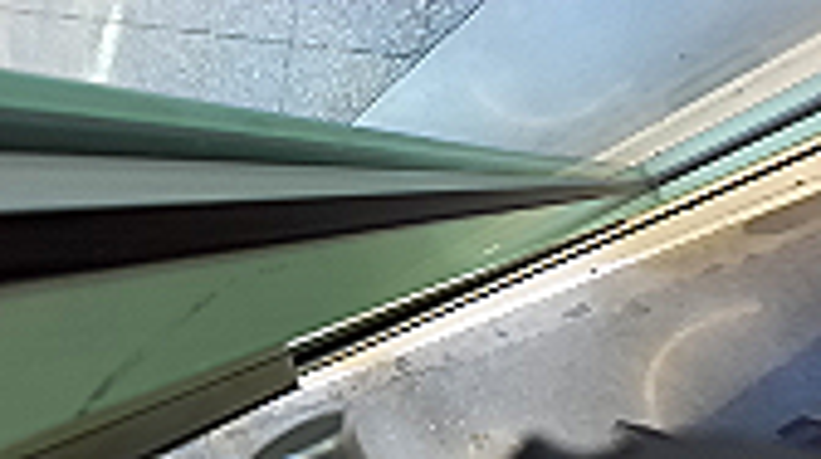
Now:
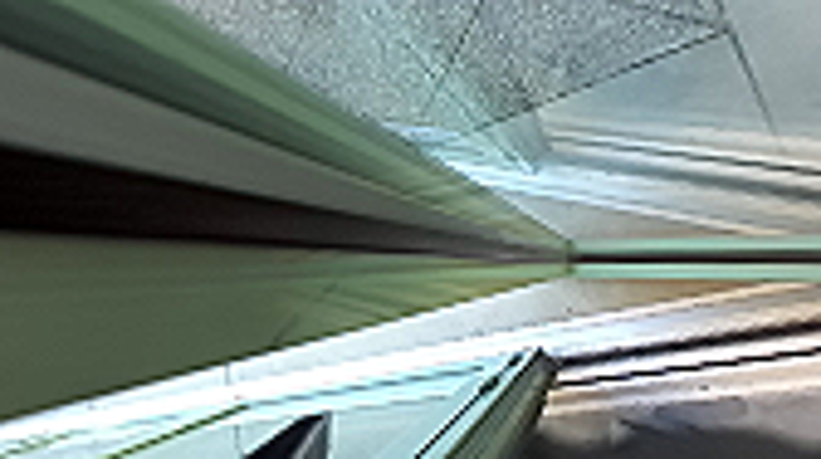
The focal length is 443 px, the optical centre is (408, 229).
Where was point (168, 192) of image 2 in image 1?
moved
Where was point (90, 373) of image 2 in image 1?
on the gripper
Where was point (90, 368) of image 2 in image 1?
on the gripper
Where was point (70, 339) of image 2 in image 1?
on the gripper
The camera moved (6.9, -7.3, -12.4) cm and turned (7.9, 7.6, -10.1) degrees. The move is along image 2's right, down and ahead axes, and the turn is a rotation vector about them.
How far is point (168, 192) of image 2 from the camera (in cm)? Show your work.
Same point in image 1: it moved, so can't triangulate
Estimated depth ≈ 12.0 cm
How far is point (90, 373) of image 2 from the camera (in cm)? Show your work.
Same point in image 1: it moves with the camera, so can't triangulate
Estimated depth ≈ 11.4 cm
